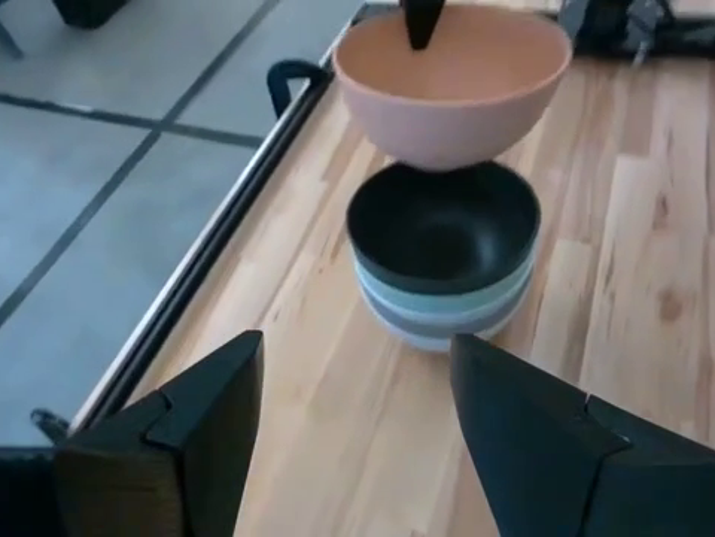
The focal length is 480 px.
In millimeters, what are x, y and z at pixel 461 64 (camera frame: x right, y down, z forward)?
(76, -152, 367)

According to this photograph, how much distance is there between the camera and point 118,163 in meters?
2.10

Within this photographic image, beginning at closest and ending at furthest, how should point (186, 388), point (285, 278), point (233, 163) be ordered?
point (186, 388)
point (285, 278)
point (233, 163)

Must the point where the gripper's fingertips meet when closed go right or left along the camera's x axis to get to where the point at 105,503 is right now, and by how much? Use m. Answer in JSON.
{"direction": "left", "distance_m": 0.025}

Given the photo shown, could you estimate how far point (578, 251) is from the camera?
0.52 m

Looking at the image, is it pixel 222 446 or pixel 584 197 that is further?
pixel 584 197

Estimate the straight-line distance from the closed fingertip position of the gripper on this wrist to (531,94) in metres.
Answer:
0.22

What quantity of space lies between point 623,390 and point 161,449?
1.501 ft

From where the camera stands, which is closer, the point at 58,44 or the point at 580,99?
the point at 580,99

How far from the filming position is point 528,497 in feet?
0.25

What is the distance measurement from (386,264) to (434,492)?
19.2 centimetres

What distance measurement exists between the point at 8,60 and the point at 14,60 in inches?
1.95

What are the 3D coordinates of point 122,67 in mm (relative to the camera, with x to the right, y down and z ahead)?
(-1301, -1111, 2576)

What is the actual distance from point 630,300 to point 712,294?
0.07 metres

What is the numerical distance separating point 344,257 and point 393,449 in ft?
0.71

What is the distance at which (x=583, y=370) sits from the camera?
1.458 feet

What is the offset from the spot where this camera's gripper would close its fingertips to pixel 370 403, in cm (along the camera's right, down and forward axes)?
(0.9, 10.5, 33.9)

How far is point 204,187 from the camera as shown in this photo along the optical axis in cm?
192.5

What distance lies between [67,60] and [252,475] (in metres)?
3.14

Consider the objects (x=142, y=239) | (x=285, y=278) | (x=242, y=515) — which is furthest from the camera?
(x=142, y=239)

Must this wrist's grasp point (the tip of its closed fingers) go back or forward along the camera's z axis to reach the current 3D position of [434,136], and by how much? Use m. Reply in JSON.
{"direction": "forward", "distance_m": 0.184}

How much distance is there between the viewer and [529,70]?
1.103 feet

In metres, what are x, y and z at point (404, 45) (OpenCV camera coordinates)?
(0.034, -0.165, 0.362)

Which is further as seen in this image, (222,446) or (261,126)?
(261,126)

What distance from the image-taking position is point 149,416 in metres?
0.07

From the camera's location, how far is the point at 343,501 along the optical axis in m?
0.40

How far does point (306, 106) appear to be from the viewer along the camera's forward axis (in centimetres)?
70.8
